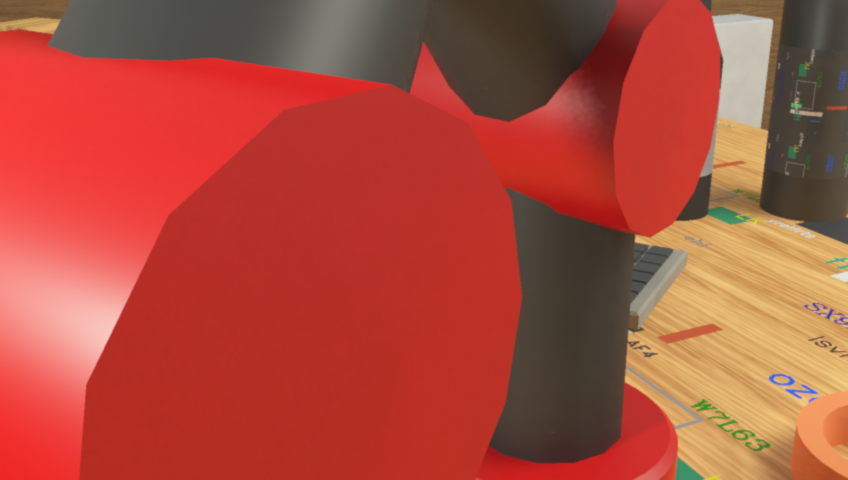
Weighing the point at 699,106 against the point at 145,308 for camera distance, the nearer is the point at 145,308.
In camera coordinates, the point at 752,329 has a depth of 624 mm.
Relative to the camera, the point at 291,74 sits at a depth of 146 mm.
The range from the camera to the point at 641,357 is 589 mm.
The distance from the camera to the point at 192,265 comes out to 115 mm.
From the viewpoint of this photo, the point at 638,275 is 670 mm away.
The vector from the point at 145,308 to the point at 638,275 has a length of 590 mm.
